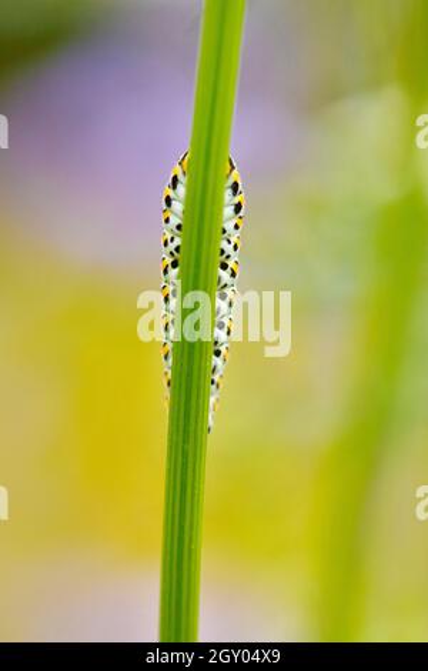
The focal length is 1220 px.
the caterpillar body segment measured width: 0.9 centimetres
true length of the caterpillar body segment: 3.4 centimetres
